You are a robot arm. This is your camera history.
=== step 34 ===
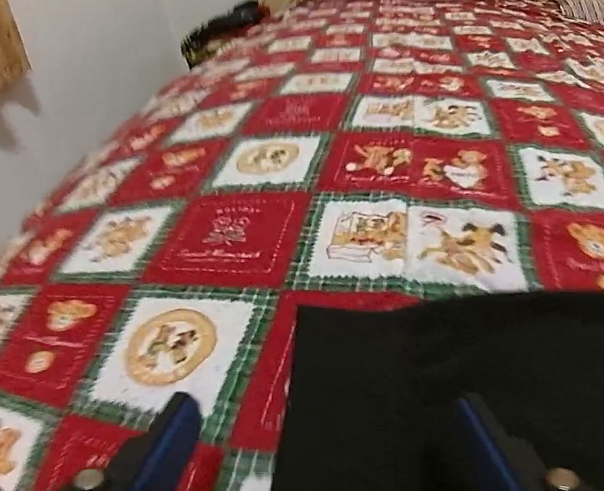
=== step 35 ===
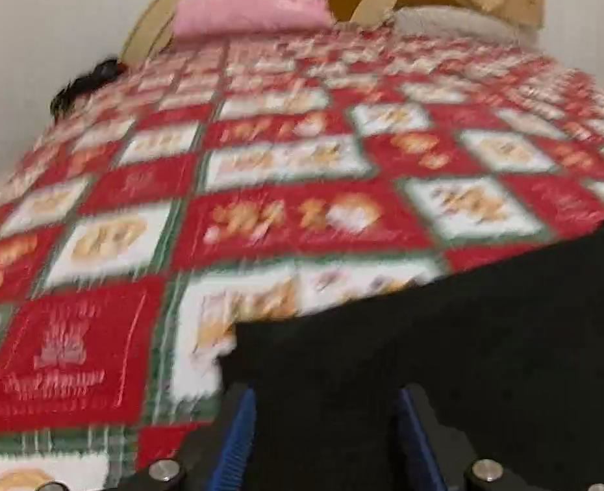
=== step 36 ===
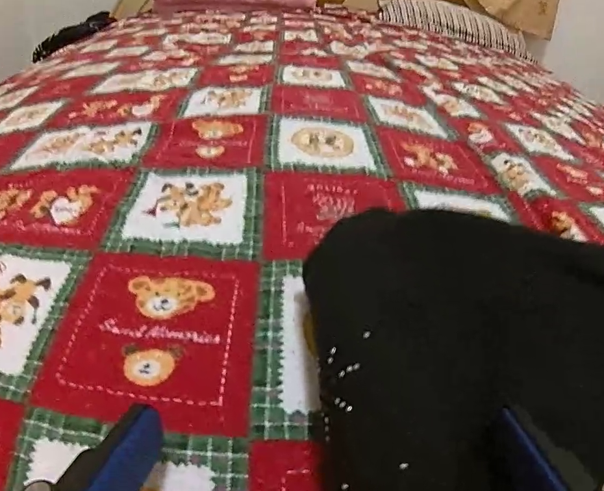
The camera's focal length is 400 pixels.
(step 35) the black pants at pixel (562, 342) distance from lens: 5.7 inches
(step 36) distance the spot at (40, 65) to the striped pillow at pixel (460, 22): 53.7 inches
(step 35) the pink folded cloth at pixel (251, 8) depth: 47.0 inches
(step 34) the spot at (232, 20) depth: 51.2 inches
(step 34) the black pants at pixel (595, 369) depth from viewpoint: 5.4 inches
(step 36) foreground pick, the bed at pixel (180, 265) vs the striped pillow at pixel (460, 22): The bed
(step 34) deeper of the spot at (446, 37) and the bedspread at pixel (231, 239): The spot at (446, 37)
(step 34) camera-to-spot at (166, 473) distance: 3.5 inches
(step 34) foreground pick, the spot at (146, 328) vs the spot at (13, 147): The spot at (146, 328)
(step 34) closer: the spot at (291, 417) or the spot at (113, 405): The spot at (291, 417)
